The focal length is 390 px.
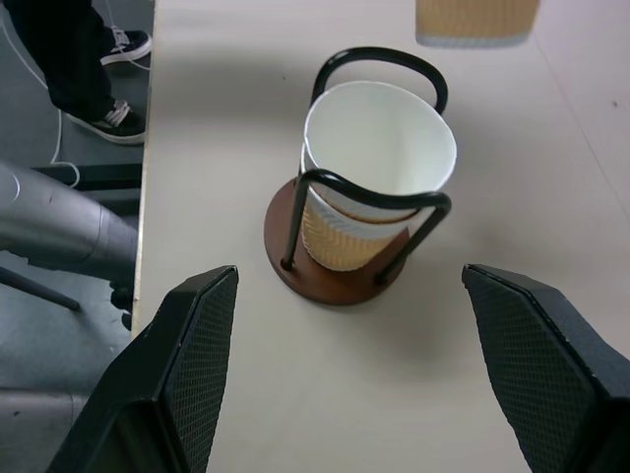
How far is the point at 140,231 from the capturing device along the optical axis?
10.68 inches

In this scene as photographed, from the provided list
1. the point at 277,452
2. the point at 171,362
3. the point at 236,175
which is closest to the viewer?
the point at 171,362

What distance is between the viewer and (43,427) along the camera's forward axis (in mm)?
400

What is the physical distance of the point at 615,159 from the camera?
1.222 feet

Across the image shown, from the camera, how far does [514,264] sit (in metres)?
0.302

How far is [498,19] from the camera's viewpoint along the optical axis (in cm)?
17.3

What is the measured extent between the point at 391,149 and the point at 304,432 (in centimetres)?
17.6

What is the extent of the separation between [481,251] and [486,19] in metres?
0.177

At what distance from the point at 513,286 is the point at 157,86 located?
33.4cm

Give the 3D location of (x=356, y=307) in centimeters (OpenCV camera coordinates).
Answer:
(3.3, 4.9, 27.2)

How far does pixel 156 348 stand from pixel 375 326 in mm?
220

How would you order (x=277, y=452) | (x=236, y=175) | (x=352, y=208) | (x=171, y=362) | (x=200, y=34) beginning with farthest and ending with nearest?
1. (x=200, y=34)
2. (x=236, y=175)
3. (x=277, y=452)
4. (x=352, y=208)
5. (x=171, y=362)

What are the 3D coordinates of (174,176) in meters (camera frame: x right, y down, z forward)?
(-0.103, -0.046, 0.296)

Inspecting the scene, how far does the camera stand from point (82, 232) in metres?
0.458

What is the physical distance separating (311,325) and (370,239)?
0.279 ft

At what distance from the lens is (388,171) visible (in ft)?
0.732

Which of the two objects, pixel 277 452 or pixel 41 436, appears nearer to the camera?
pixel 277 452

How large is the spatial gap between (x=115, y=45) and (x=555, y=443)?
4.865 feet

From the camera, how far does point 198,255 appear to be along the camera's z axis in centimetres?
27.3

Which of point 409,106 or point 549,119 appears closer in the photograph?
point 409,106

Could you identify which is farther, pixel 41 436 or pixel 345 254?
pixel 41 436

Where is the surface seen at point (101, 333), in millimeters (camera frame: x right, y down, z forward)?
(-523, 242, 972)

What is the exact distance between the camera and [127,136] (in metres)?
1.146
